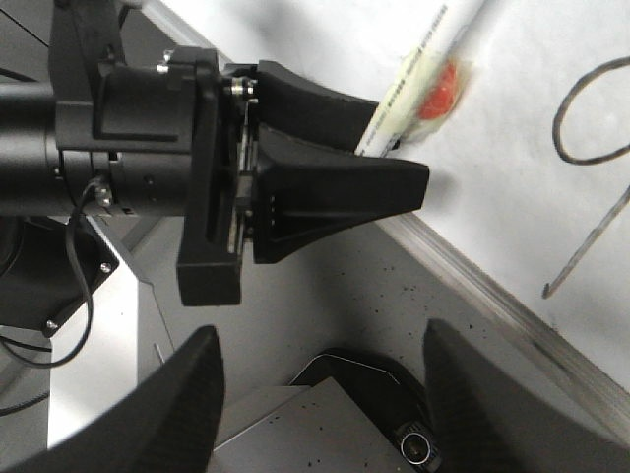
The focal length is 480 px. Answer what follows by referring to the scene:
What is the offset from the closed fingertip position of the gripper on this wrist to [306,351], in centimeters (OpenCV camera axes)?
(-3.0, 26.0, 101.1)

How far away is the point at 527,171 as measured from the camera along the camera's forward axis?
0.202 m

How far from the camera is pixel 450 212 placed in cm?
23.9

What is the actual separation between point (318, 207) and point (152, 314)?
314mm

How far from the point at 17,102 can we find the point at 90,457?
0.154 metres

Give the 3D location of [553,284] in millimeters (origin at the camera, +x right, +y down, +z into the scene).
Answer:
(101, 25, 209)

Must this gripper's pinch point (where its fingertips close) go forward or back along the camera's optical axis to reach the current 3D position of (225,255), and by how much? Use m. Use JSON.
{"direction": "forward", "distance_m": 0.026}

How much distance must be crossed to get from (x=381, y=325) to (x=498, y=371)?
3.384 ft

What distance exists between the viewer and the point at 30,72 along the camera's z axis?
0.899 meters

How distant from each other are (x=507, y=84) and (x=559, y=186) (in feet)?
0.151

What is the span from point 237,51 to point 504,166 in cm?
20.7

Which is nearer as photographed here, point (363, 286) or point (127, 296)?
point (127, 296)

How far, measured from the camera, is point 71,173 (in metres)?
0.177

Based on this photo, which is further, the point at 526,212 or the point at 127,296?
the point at 127,296

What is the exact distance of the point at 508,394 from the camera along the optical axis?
0.260 ft

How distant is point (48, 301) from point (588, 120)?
0.402m

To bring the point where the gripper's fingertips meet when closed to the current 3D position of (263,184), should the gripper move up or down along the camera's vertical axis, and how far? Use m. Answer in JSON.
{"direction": "up", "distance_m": 0.047}

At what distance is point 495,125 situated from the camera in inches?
8.10

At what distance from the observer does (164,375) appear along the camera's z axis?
8.9cm

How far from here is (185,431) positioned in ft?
0.279

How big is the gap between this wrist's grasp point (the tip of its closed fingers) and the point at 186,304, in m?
0.053

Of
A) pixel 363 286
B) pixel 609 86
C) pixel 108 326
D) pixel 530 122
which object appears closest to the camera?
pixel 609 86

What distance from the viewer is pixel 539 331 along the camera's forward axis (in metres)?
0.219

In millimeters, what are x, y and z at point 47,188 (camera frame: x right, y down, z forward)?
(-100, -14, 180)

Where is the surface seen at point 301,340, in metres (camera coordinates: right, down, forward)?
(-0.041, 0.270, 1.141)

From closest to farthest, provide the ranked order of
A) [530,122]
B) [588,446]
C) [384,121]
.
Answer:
[588,446] → [530,122] → [384,121]
